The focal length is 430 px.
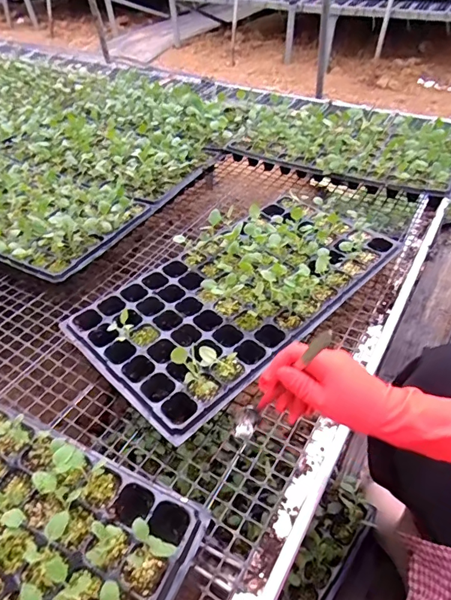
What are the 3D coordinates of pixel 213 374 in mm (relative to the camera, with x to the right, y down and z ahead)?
(-16, 100, 573)

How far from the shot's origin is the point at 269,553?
44.9 cm

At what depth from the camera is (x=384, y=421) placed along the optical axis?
384 millimetres

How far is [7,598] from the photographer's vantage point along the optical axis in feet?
1.306

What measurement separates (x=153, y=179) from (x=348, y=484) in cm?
73.8

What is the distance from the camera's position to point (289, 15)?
230.4 cm

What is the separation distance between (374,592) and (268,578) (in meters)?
0.448

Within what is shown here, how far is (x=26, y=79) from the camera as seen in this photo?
4.234ft

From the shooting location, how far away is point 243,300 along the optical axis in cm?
67.1

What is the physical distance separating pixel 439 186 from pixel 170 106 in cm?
70.7

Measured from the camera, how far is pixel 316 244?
0.751 metres

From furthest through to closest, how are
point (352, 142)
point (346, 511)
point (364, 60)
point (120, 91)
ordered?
point (364, 60) → point (120, 91) → point (352, 142) → point (346, 511)

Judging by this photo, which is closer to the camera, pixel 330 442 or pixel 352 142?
pixel 330 442

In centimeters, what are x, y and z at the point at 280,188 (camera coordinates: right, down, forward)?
(13.9, -28.0, 106.9)

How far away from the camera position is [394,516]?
0.764 m

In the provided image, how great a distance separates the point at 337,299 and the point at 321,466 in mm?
263

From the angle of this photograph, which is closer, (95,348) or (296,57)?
(95,348)

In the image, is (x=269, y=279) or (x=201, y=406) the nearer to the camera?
(x=201, y=406)

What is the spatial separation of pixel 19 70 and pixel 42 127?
44.4 centimetres

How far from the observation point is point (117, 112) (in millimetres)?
1132

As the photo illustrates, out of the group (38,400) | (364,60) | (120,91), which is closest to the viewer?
(38,400)

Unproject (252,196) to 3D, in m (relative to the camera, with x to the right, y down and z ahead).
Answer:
(0.073, -0.276, 1.140)

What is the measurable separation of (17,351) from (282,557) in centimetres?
47.2
